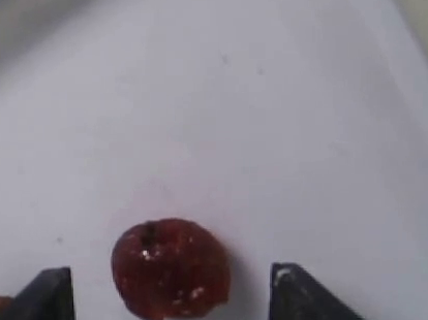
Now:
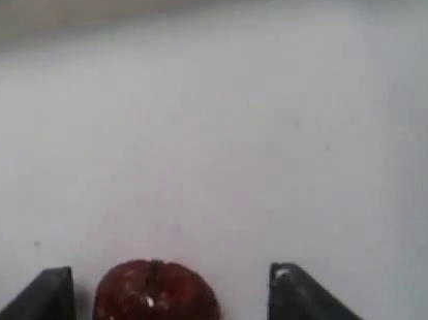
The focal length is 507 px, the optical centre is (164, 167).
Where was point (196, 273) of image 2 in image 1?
[192, 221]
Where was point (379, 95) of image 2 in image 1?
[288, 8]
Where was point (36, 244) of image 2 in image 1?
[58, 239]
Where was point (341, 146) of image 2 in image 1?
[273, 66]
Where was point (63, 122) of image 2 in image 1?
[39, 130]
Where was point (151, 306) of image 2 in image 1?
[148, 258]
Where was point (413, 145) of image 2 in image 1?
[336, 41]
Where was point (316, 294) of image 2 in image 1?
on the gripper
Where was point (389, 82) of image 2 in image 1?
out of view
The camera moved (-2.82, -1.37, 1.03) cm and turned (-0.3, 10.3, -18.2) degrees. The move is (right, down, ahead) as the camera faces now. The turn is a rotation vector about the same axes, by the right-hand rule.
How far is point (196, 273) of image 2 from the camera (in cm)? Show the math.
Same point in image 1: (192, 221)
Lens distortion: small
Without the rotation = (192, 221) rotated by (0.3, -10.3, 18.2) degrees = (84, 210)
Parallax in x = 84 - 196 = -112 px
Pixels from centre = 84 - 164 = -80 px
Depth = (focal length · move right - pixels from centre · move ahead) / parallax = (507 · (-2.82) - (-80) · 1.03) / (-112) = (-1429.74 - (-82.4)) / (-112) = -1347.34 / (-112) = 12.0 cm
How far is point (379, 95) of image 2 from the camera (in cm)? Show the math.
Same point in image 1: (288, 8)
Lens distortion: small
Without the rotation = (288, 8) rotated by (0.3, -10.3, 18.2) degrees = (238, 42)
Parallax in x = 238 - 379 = -141 px
Pixels from centre = 238 - 164 = 74 px
Depth = (focal length · move right - pixels from centre · move ahead) / parallax = (507 · (-2.82) - 74 · 1.03) / (-141) = (-1429.74 - 76.22) / (-141) = -1505.96 / (-141) = 10.7 cm
